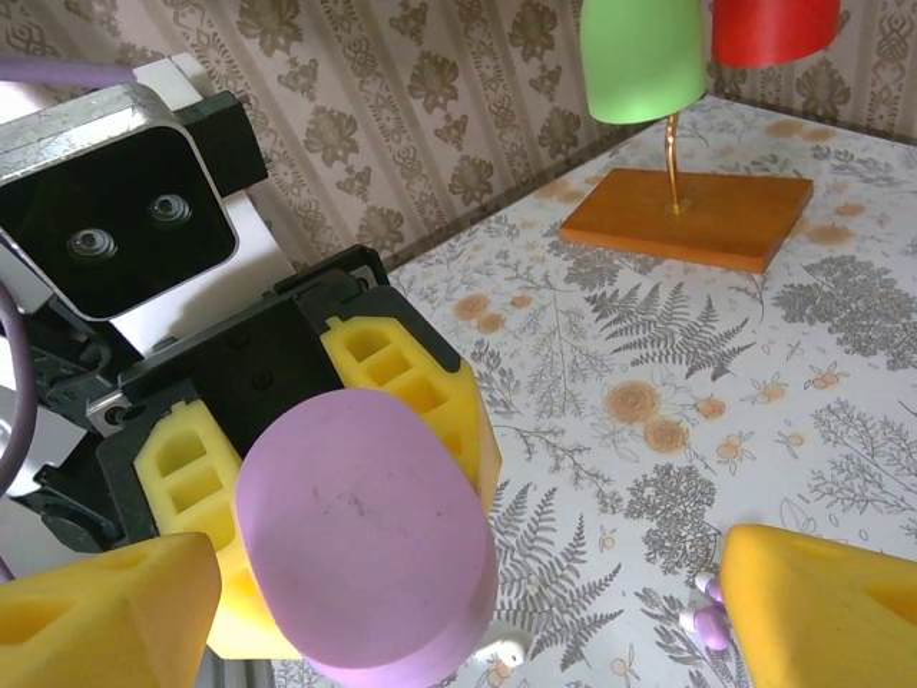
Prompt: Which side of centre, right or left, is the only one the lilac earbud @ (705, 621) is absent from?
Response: Left.

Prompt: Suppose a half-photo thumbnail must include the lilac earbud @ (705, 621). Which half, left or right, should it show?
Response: Right.

